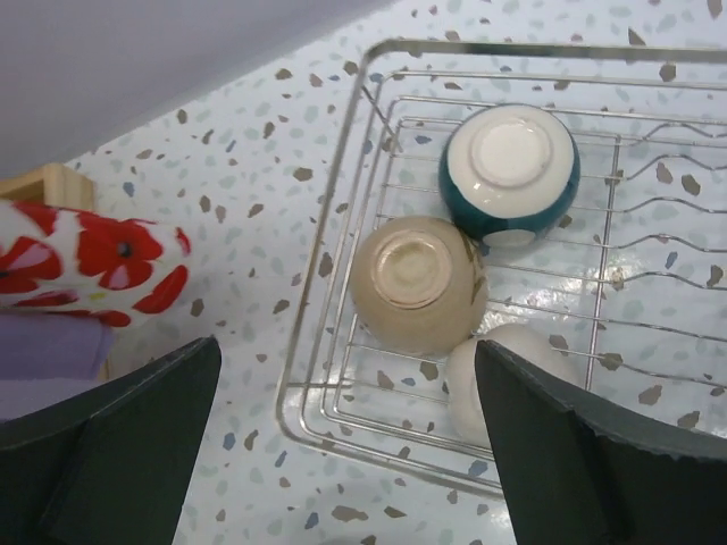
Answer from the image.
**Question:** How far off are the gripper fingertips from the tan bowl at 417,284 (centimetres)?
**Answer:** 17.7

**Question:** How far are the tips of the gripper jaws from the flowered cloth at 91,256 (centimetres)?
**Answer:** 19.8

